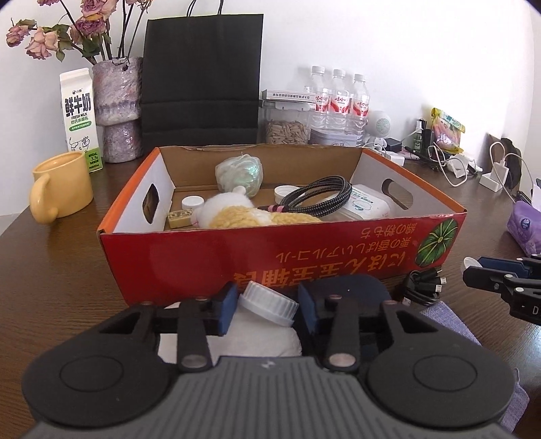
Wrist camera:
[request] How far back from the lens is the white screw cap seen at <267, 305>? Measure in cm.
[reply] approx. 15 centimeters
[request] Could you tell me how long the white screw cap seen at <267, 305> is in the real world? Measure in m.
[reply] approx. 0.04 meters
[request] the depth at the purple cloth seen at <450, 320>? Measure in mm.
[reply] approx. 168 millimeters
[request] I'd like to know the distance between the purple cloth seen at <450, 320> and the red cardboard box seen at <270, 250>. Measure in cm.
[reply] approx. 17 centimeters
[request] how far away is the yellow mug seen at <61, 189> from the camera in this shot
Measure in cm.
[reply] approx. 26 centimeters
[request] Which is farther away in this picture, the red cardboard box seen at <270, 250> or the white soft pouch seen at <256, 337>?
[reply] the red cardboard box
